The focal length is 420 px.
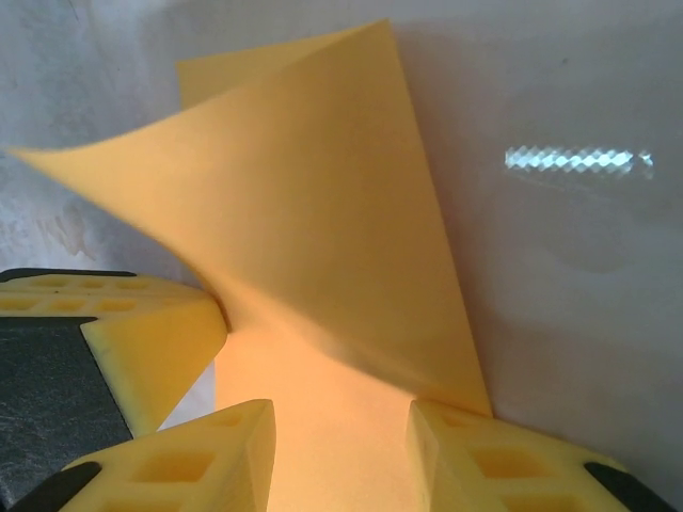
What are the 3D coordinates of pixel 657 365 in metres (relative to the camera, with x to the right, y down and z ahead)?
(0.045, 0.015, 0.059)

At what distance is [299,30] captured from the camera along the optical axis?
8.4cm

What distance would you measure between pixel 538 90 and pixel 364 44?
0.03 metres

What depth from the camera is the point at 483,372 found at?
0.254 feet

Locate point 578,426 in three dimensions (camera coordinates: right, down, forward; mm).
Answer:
(39, 27, 68)

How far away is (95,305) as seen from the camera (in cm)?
10.8

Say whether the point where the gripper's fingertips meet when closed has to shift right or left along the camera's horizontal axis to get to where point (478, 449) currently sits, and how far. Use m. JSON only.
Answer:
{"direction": "right", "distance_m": 0.022}

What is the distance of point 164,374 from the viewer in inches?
4.00

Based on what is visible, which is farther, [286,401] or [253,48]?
[286,401]

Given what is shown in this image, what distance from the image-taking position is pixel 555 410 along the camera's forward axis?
2.75 inches

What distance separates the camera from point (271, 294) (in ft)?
0.34

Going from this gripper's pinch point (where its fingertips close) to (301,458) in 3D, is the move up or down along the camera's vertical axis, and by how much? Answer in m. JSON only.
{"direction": "down", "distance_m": 0.023}

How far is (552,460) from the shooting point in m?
0.06

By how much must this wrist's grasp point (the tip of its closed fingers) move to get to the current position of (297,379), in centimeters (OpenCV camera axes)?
(-1.3, -0.3, 2.0)

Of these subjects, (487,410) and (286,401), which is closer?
(487,410)

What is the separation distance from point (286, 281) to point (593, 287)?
6.2 cm

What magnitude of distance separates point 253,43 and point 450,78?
0.05 meters

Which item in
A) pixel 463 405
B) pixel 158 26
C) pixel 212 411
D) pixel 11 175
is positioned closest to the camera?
pixel 463 405

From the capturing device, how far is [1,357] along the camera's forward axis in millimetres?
89

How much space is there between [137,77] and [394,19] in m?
0.09

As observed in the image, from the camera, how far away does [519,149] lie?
0.207 ft

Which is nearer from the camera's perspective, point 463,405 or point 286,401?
point 463,405

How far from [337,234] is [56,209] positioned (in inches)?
7.34

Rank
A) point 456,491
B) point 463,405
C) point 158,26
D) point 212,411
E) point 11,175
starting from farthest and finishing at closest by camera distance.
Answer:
point 11,175
point 212,411
point 158,26
point 463,405
point 456,491

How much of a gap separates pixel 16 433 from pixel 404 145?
10.0 cm

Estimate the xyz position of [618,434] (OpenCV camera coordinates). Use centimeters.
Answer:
(4.3, 2.7, 6.4)

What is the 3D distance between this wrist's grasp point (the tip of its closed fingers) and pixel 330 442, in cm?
2.3
